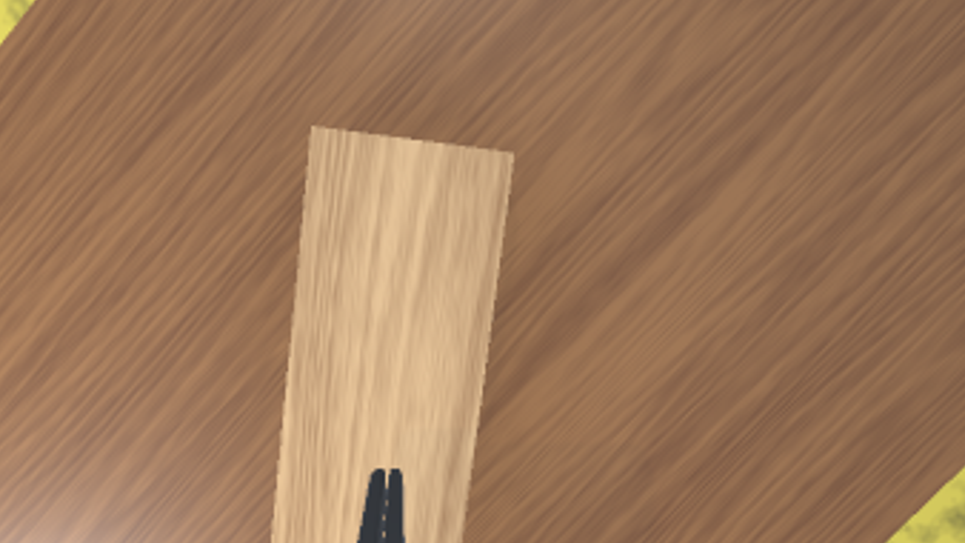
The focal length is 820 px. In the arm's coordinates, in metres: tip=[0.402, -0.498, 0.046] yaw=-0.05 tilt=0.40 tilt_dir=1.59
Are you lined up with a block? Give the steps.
Block: pixel (386, 361)
Spot straight below the gripper: (403, 429)
Offset right in the picture ≈ -0.003 m
Offset up in the picture ≈ 0.014 m
Picture right, in the arm's axes = (cos(yaw), sin(yaw)) = (cos(-0.05), sin(-0.05)) = (0.999, -0.050)
Picture up, in the arm's axes = (-sin(yaw), cos(yaw)) = (0.050, 0.999)
Move = offset right × picture right + offset up × picture up = -0.003 × (0.999, -0.050) + 0.014 × (0.050, 0.999) = (-0.002, 0.014) m
Target = tip + move = (0.402, -0.498) + (-0.002, 0.014) = (0.400, -0.484) m
Length of the move = √((-0.002)² + 0.014²) = 0.014 m
Lined up (within 0.02 m)? 0.014 < 0.02, so yes
